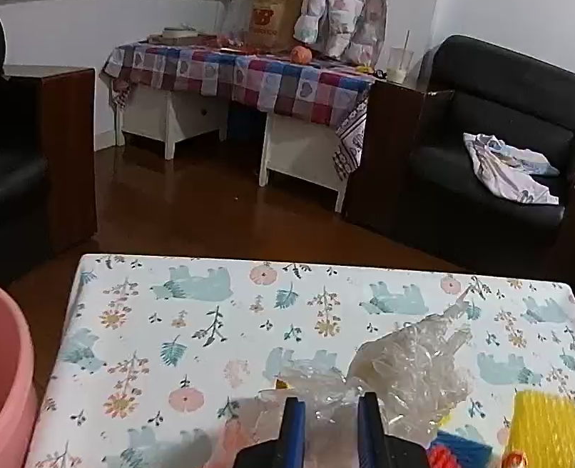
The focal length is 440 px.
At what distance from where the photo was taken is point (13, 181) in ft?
3.153

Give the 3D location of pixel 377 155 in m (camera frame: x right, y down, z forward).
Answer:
(0.303, -0.273, 1.470)

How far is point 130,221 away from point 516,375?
1.398m

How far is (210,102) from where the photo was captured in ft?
7.024

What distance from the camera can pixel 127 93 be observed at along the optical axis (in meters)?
2.008

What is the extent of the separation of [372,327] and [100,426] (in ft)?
0.744

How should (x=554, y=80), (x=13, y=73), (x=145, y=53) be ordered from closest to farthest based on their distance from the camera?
(x=13, y=73), (x=554, y=80), (x=145, y=53)

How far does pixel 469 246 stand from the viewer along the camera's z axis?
138.4cm

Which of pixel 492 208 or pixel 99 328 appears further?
pixel 492 208

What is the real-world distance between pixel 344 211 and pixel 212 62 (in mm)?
813

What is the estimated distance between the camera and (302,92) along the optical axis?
156.4 centimetres

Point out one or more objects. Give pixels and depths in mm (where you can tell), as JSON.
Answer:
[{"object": "crumpled clear plastic bag", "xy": [411, 360]}, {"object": "checked cloth", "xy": [244, 74], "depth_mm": 1644}]

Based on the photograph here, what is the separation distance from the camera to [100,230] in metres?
1.405

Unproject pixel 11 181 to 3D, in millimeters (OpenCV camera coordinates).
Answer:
(-705, -155, 957)

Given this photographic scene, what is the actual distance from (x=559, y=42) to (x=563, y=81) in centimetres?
24.0

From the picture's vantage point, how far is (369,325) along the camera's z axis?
357 millimetres

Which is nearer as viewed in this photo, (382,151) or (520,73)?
(382,151)

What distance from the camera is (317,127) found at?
1.627m
